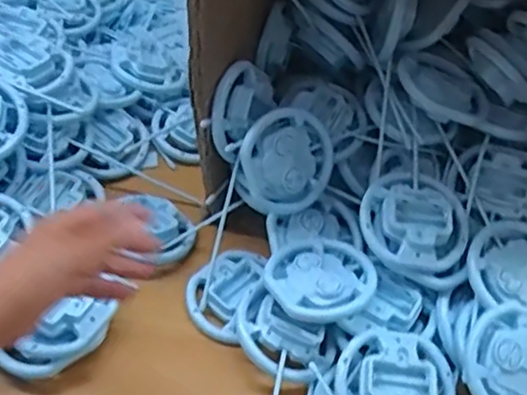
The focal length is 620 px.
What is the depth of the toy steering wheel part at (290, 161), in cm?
62.1
